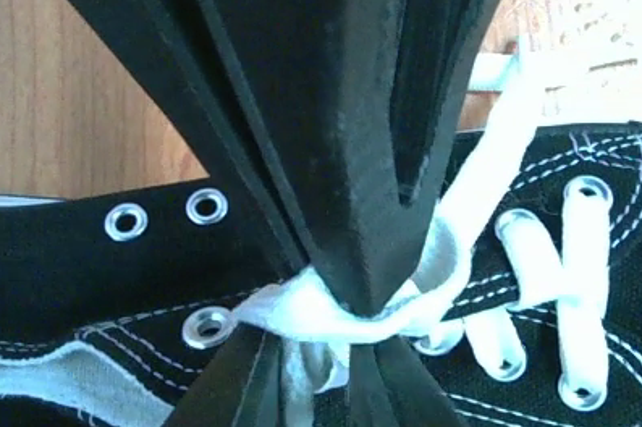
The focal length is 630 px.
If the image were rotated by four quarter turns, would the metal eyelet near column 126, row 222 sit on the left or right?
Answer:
left
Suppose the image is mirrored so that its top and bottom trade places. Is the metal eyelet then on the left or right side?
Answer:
left
